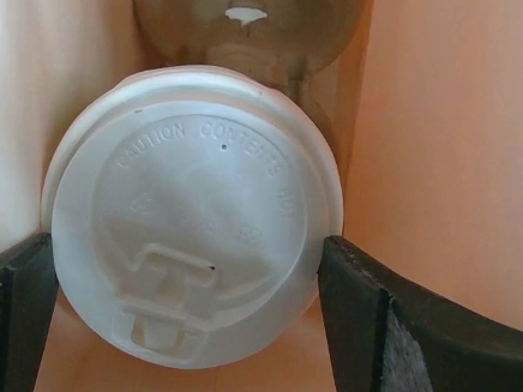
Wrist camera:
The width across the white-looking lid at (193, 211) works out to 7.4cm.
